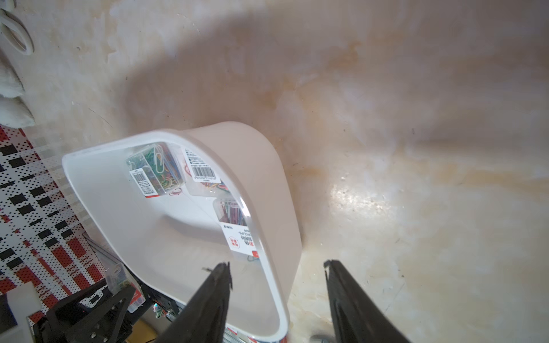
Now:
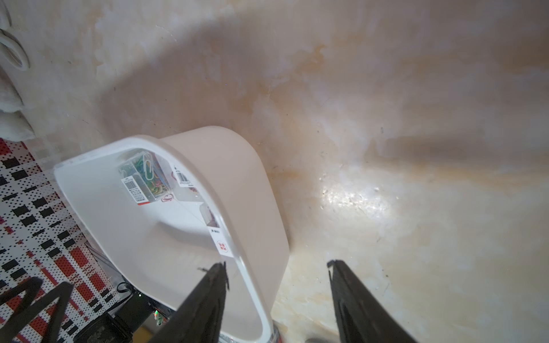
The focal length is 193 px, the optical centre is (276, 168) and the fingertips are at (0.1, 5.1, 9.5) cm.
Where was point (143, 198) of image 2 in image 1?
[152, 191]
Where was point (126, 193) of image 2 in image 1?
[134, 185]
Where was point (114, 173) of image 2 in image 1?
[123, 165]
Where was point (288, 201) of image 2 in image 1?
[306, 199]
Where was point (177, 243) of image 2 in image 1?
[184, 238]
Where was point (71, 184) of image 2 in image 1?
[81, 175]
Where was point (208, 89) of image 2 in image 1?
[229, 82]
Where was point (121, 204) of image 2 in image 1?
[129, 196]
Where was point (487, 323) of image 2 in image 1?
[500, 324]
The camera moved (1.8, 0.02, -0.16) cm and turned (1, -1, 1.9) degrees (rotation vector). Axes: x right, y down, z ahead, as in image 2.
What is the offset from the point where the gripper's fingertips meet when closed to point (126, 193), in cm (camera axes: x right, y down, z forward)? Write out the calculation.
Match in image 1: (134, 185)
Lens distortion: small
Without the rotation = (134, 185) rotated by (-1, 1, -1.9) degrees = (140, 193)
Shift in x = 140 − 126 = 14 px
Pixels from centre = 140 − 276 = -136 px
Depth = (focal length × move right − pixels from centre × move ahead) / shift = (193 × 1.8 − (-136) × (-0.16)) / 14 = (347.4 − 21.76) / 14 = 325.64 / 14 = 23.3 cm
Right of the camera ≈ -18.3 cm
Down from the camera ≈ 2.8 cm
Offset = (right, down, depth) − fingertips = (-18.3, 2.8, 23.3) − (0.1, 5.1, 9.5) = (-18.4, -2.3, 13.8) cm
Is that point where the fingertips would close? no
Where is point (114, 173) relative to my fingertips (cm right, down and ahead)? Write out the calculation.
Match in image 1: (123, 165)
Lens distortion: small
Without the rotation = (123, 165) rotated by (-1, 1, -1.9) degrees = (128, 173)
Shift in x = 128 − 114 = 14 px
Pixels from centre = 128 − 276 = -148 px
Depth = (focal length × move right − pixels from centre × move ahead) / shift = (193 × 1.8 − (-148) × (-0.16)) / 14 = (347.4 − 23.68) / 14 = 323.72 / 14 = 23.1 cm
Right of the camera = (x − centre x) × depth / focal length = (114 − 276) × 23.1 / 193 = -19.4 cm
Down from the camera = (y − centre y) × depth / focal length = (173 − 168) × 23.1 / 193 = 0.6 cm
Offset = (right, down, depth) − fingertips = (-19.4, 0.6, 23.1) − (0.1, 5.1, 9.5) = (-19.5, -4.5, 13.6) cm
Is that point where the fingertips would close? no
